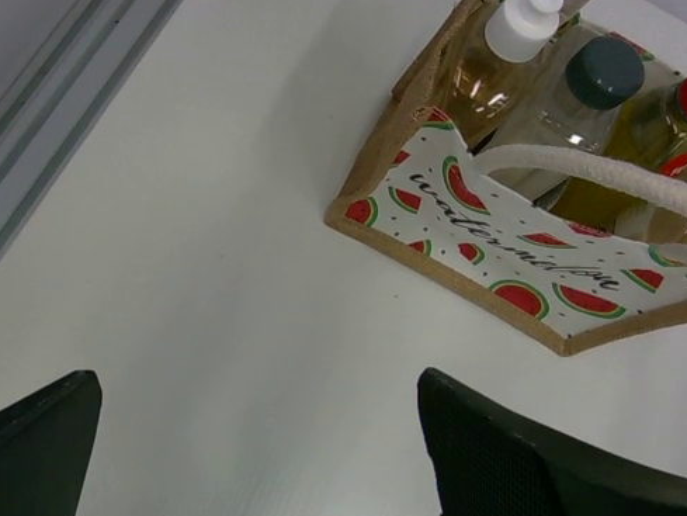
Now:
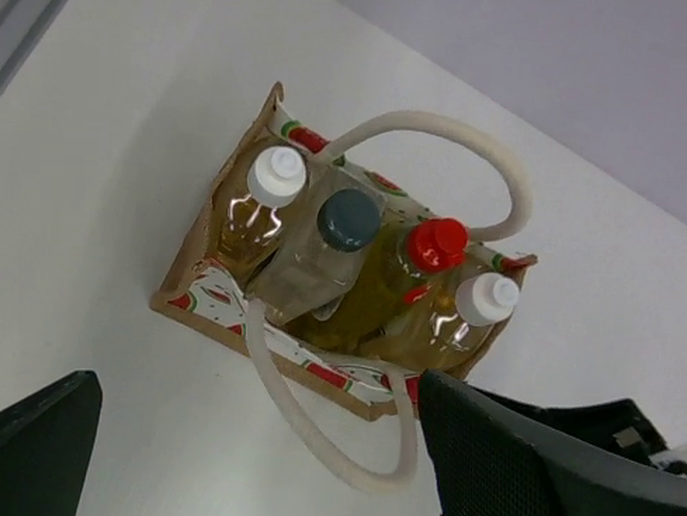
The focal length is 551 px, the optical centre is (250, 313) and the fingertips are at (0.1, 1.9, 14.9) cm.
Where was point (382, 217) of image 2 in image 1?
[644, 67]
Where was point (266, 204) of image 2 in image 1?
[505, 58]
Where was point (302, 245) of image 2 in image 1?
[540, 111]
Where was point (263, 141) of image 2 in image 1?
out of view
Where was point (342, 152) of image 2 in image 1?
[579, 7]
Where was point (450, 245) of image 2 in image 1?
out of view
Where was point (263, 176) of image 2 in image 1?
[513, 17]
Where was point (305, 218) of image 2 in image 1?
[543, 81]
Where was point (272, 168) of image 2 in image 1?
[529, 3]
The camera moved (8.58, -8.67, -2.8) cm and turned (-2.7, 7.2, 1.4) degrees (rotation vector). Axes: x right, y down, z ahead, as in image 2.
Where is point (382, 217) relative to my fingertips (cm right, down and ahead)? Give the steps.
Match in image 1: (644, 67)
Lens distortion: small
With the camera's turn undone = (644, 67) rotated by (2.7, -7.2, -1.4) degrees = (549, 47)
Shift in y = 47 − 217 = -170 px
Pixels from centre = 47 − 313 = -266 px
Depth = (focal length × move down − pixels from centre × move ahead) / shift = (551 × (-8.67) − (-266) × (-2.8)) / (-170) = (-4777.17 − 744.8) / (-170) = -5521.97 / (-170) = 32.5 cm
Right of the camera = (x − centre x) × depth / focal length = (382 − 250) × 32.5 / 551 = 7.8 cm
Down from the camera = (y − centre y) × depth / focal length = (217 − 313) × 32.5 / 551 = -5.7 cm
Offset = (right, down, depth) − fingertips = (7.8, -5.7, 32.5) − (0.1, 1.9, 14.9) = (7.7, -7.6, 17.6) cm
Between the fingers? no
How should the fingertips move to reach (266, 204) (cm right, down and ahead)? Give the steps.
Match in image 1: (505, 58)
Lens distortion: small
With the camera's turn undone = (505, 58) rotated by (2.7, -7.2, -1.4) degrees = (424, 34)
Shift in y = 34 − 204 = -170 px
Pixels from centre = 34 − 313 = -279 px
Depth = (focal length × move down − pixels from centre × move ahead) / shift = (551 × (-8.67) − (-279) × (-2.8)) / (-170) = (-4777.17 − 781.2) / (-170) = -5558.37 / (-170) = 32.7 cm
Right of the camera = (x − centre x) × depth / focal length = (266 − 250) × 32.7 / 551 = 0.9 cm
Down from the camera = (y − centre y) × depth / focal length = (204 − 313) × 32.7 / 551 = -6.5 cm
Offset = (right, down, depth) − fingertips = (0.9, -6.5, 32.7) − (0.1, 1.9, 14.9) = (0.8, -8.4, 17.8) cm
Between the fingers? no
